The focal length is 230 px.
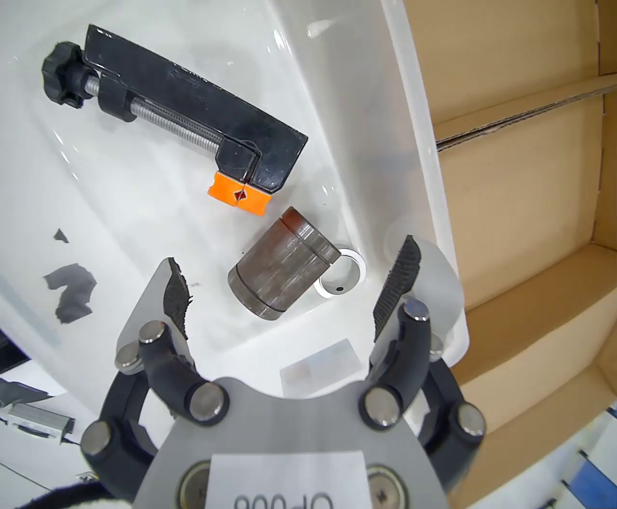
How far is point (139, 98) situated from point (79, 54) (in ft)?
0.146

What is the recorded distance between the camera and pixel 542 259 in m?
0.260

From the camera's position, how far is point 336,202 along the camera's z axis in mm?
193

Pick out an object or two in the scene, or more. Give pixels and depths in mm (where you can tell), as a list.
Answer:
- grey metal cylinder (281, 270): 153 mm
- clear plastic bin (414, 145)
- silver ring (343, 278)

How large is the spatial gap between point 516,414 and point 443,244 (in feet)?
1.298

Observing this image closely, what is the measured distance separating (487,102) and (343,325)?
0.244m

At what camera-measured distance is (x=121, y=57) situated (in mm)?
94

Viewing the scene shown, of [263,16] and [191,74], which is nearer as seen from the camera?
[191,74]

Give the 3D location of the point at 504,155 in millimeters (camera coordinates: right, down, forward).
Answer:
(195, -86, 205)

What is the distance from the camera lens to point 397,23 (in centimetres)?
7.6

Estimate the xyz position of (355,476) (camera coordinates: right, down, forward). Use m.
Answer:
(0.012, 0.047, 0.044)

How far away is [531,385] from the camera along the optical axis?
25.8 cm

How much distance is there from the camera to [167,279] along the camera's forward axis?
9.9cm

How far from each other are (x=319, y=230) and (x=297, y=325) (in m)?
0.098

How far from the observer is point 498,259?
0.245m

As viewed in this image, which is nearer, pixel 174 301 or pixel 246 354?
pixel 174 301

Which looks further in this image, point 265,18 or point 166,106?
point 265,18

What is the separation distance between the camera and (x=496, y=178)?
211 mm
